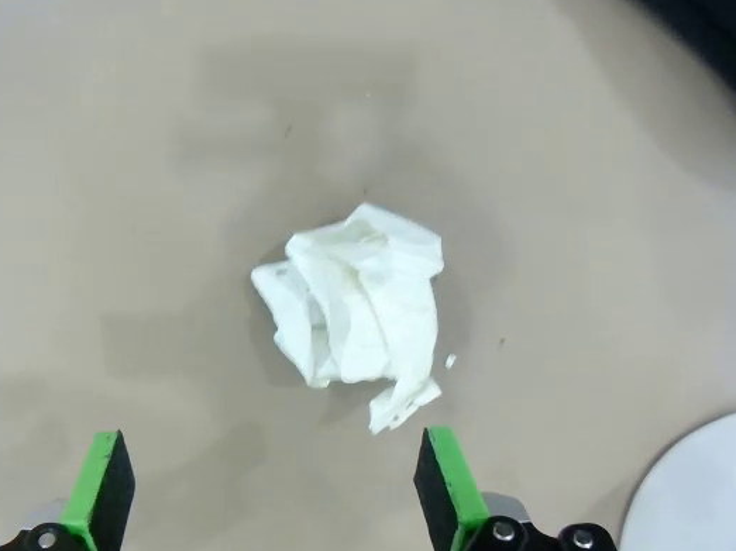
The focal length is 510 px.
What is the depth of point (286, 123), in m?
0.180
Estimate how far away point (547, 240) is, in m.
0.199
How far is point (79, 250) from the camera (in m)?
0.193
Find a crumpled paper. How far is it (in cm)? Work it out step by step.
Location: (356, 316)
Opposite edges: (286, 357), (433, 291)
Size in pixels = √((433 - 286)² + (357 - 291)²) = 161 px
Real size ≈ 6.1 cm
Distance from the camera = focal length · real size / size in pixels = 510 · 6.1 / 161 = 19.3 cm
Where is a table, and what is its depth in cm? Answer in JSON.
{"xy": [37, 140], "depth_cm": 17.6}
